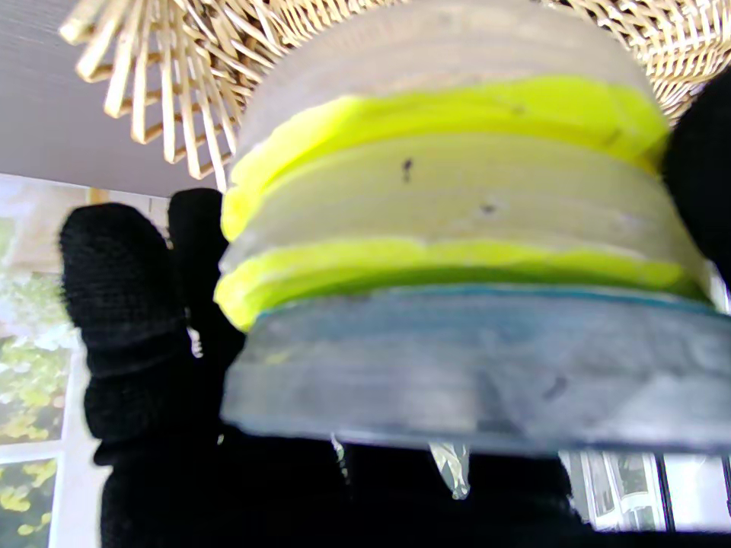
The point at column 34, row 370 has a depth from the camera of 0.326 metres.
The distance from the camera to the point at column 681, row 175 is 0.061 metres.
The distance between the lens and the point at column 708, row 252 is 0.060 metres.
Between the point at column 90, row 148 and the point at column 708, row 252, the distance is 0.358 metres.
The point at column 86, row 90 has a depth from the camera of 0.238 metres.
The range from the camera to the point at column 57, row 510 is 0.309 metres.
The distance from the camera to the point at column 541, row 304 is 0.054 metres.
